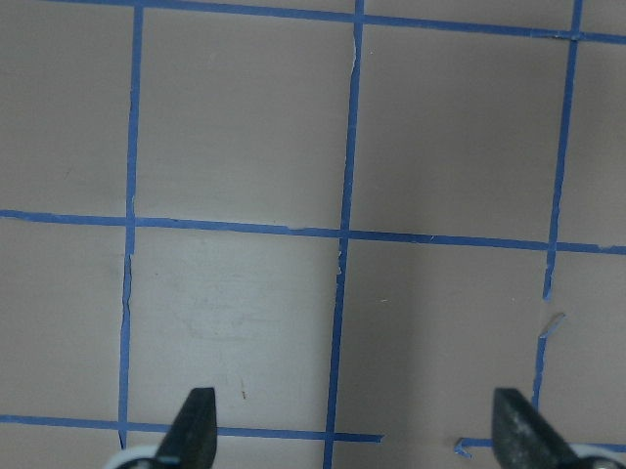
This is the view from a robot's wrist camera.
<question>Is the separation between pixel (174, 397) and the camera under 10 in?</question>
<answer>no</answer>
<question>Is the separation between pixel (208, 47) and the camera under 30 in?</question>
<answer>yes</answer>
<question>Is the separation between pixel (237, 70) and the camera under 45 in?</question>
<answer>yes</answer>
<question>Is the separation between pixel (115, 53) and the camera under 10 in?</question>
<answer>no</answer>
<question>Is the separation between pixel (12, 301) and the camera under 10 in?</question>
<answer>no</answer>
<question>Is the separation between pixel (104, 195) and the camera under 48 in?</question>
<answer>yes</answer>
